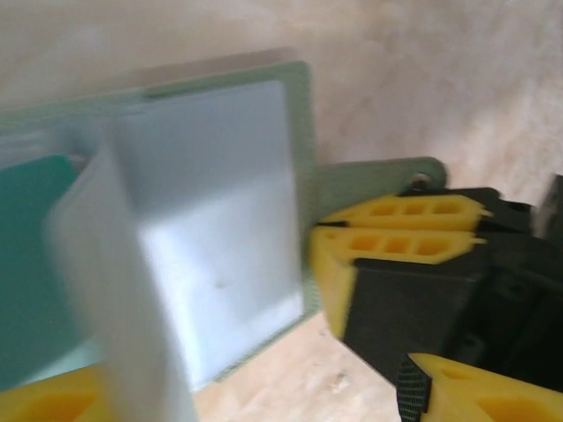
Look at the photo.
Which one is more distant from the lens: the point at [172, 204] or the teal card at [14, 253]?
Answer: The point at [172, 204]
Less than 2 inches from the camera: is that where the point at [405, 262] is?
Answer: No
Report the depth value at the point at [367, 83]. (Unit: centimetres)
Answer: 16.7 centimetres
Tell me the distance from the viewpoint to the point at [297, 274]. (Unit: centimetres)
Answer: 15.9 centimetres
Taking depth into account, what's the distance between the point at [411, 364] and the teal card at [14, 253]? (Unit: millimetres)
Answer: 89 millimetres
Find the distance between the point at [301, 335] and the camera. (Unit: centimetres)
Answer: 17.8 centimetres
